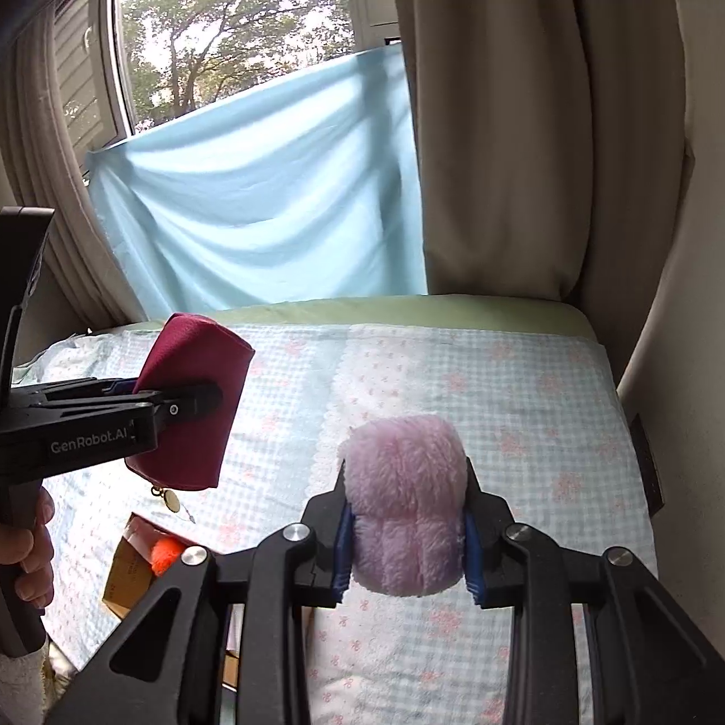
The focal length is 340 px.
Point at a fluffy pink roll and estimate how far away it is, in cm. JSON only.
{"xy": [404, 467], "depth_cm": 9.6}
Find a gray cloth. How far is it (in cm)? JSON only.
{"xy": [550, 109], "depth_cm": 42.0}
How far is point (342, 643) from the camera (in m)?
0.354
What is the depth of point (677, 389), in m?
0.546
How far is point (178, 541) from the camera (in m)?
0.387
